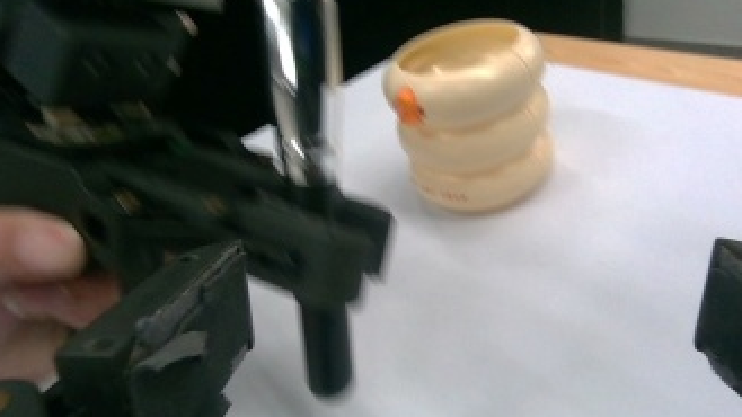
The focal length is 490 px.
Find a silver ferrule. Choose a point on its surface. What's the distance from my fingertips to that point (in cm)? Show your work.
Where the fingertips would meet: pixel (464, 267), depth ≈ 11.2 cm
Silver ferrule: pixel (298, 7), depth ≈ 13.9 cm
Forward = object depth - fingertip depth = 13.9 - 11.2 = 2.7 cm
Right of the fingertips ≈ -4.5 cm
Down from the fingertips ≈ -7.2 cm
Straight-line distance = √(forward² + right² + down²) = √(2.7² + (-4.5)² + (-7.2)²) = 8.9 cm
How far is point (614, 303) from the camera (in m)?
0.254
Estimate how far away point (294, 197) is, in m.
0.155
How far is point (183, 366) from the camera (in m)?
0.069
